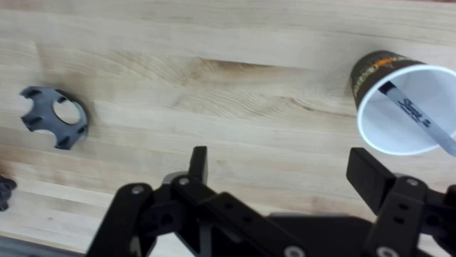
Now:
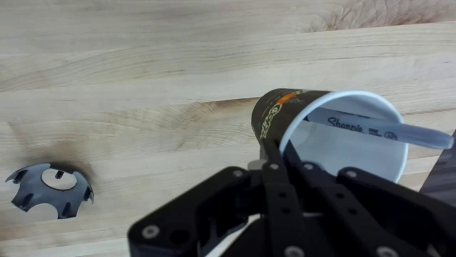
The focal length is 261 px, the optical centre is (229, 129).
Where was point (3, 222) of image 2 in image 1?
[18, 143]
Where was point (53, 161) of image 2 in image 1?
[64, 90]
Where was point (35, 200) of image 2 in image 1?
[41, 124]
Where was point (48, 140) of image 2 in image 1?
[63, 67]
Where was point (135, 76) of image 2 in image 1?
[144, 15]
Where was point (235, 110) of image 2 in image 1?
[237, 75]
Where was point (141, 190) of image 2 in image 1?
[135, 145]
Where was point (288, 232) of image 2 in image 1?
on the gripper
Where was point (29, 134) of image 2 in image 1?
[49, 57]
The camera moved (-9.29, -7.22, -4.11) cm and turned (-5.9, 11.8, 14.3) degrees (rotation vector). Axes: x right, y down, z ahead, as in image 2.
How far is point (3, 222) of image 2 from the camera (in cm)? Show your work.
In image 1: (18, 143)
Lens distortion: small
Corrected for the turn = (18, 143) rotated by (5.9, -11.8, -14.3) degrees = (-77, 187)
Shift in x = -77 - 3 = -80 px
Pixels from centre = -77 - 229 = -306 px
Depth = (focal length * move right - pixels from centre * move ahead) / shift = (261 * (-9.29) - (-306) * (-4.11)) / (-80) = (-2424.69 - 1257.66) / (-80) = -3682.35 / (-80) = 46.0 cm
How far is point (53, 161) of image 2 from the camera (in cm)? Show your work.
In image 1: (64, 90)
Lens distortion: small
Corrected for the turn = (64, 90) rotated by (5.9, -11.8, -14.3) degrees = (-36, 111)
Shift in x = -36 - 53 = -89 px
Pixels from centre = -36 - 229 = -265 px
Depth = (focal length * move right - pixels from centre * move ahead) / shift = (261 * (-9.29) - (-265) * (-4.11)) / (-89) = (-2424.69 - 1089.15) / (-89) = -3513.84 / (-89) = 39.5 cm
